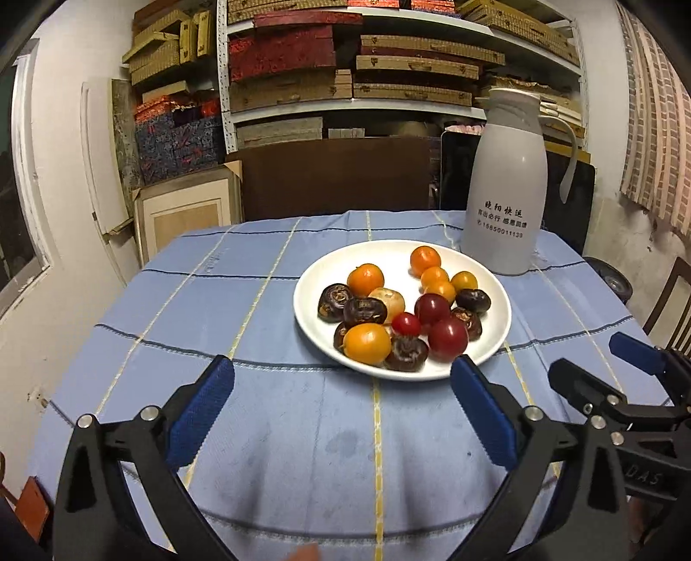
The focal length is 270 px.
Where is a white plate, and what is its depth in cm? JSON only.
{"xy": [389, 256], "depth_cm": 40.2}
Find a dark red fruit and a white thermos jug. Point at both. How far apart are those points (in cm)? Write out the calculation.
Dark red fruit: pixel (404, 324), depth ≈ 26.1 cm
White thermos jug: pixel (507, 195), depth ≈ 32.0 cm
Gap in the image plane ≈ 24.9 cm
Depth gap = 32.0 − 26.1 = 5.9 cm
Straight-line distance = √(gap in the image plane² + depth gap²) = √(24.9² + 5.9²) = 25.6 cm
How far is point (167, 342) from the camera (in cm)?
28.6
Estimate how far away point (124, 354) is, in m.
0.26
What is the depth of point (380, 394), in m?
0.23
